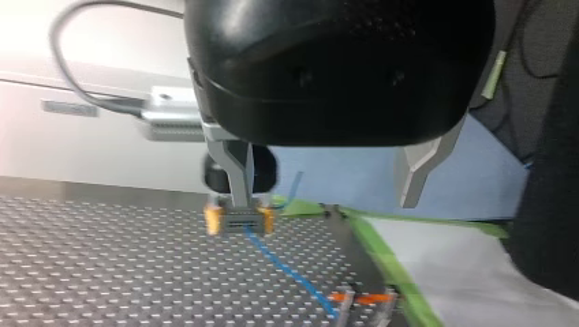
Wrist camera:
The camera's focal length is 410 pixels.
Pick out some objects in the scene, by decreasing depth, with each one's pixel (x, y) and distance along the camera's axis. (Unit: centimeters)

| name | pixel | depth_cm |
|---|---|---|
| blue sheet | [481, 180] | 91.7 |
| green tape | [489, 229] | 79.5 |
| green tape | [298, 207] | 68.1 |
| white paper sheet | [464, 274] | 61.0 |
| green tape | [418, 312] | 48.8 |
| blue cable | [322, 300] | 47.3 |
| orange and gray connector | [219, 220] | 40.2 |

